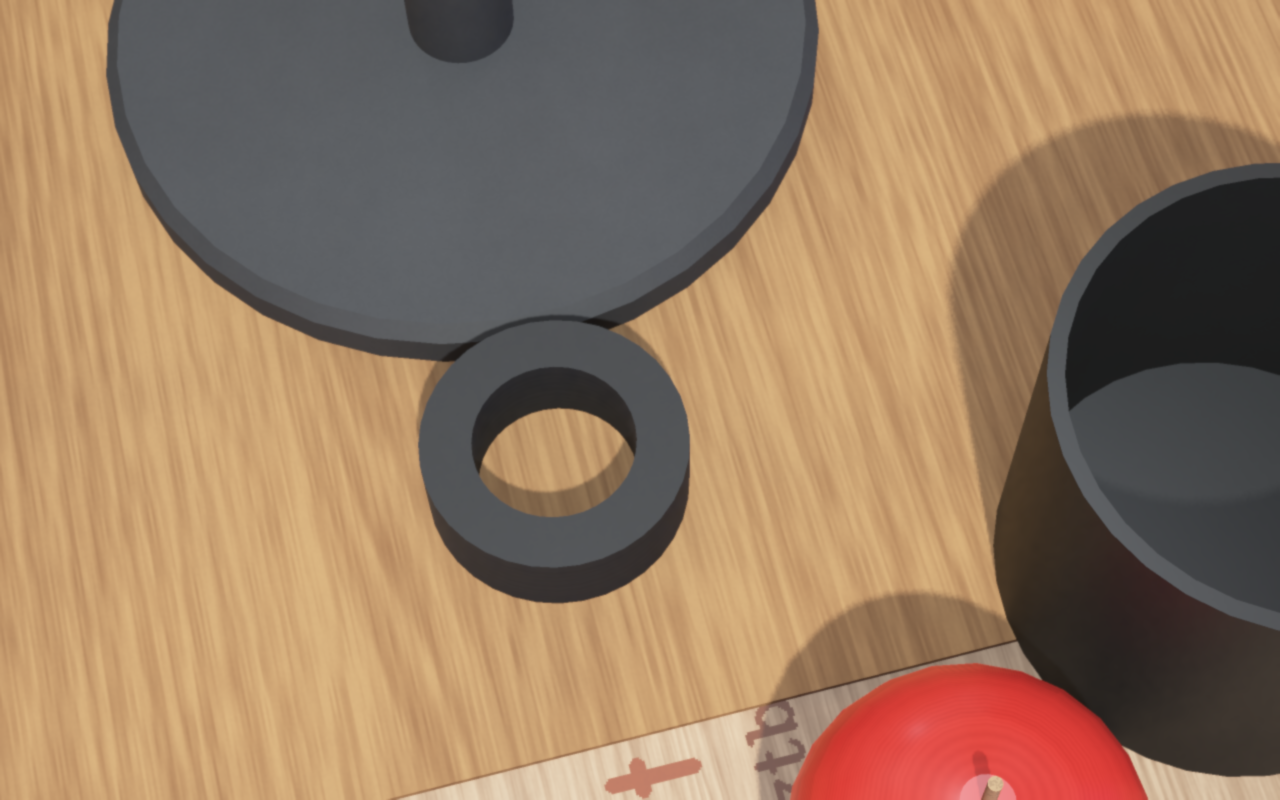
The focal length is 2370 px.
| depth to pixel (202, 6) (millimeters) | 508 |
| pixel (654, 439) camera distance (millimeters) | 456 |
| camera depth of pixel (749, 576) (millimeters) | 464 |
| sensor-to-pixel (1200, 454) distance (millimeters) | 470 |
